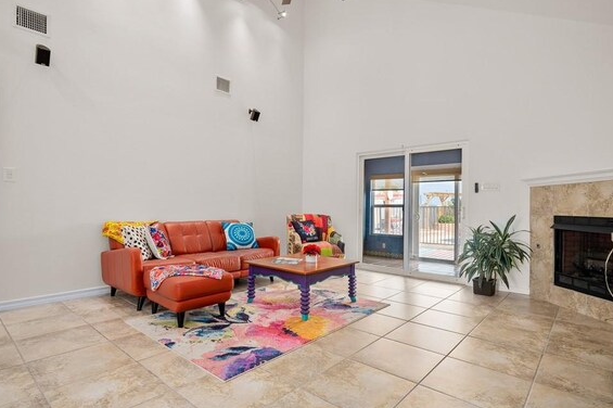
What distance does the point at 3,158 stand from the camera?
3547 millimetres

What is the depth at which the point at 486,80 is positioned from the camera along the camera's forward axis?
15.5 feet

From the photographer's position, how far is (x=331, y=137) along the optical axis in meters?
6.60

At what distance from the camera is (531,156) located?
4349mm

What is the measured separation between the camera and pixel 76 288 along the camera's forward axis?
13.2ft

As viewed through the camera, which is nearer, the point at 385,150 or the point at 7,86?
the point at 7,86

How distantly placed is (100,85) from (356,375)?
442 centimetres

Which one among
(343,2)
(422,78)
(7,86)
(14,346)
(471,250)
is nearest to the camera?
(14,346)

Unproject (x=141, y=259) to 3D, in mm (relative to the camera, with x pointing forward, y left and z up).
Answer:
(3601, 1763, -597)

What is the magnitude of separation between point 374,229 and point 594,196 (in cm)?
329

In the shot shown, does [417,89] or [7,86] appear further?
[417,89]

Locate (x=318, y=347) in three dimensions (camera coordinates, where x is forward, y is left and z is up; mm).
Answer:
(2630, -93, -1126)

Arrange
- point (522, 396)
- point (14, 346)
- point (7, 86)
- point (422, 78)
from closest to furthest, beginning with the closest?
1. point (522, 396)
2. point (14, 346)
3. point (7, 86)
4. point (422, 78)

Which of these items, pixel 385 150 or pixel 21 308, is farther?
pixel 385 150

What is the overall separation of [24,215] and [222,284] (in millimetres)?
2386

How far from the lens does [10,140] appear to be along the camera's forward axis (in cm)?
359

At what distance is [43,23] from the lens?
3819mm

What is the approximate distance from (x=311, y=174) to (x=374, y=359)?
189 inches

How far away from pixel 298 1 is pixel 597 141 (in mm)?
5810

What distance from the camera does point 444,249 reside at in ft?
18.1

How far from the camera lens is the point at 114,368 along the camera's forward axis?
2275mm

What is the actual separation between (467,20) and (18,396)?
6239 mm

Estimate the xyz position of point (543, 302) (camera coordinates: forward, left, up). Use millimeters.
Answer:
(4012, -2825, -1172)
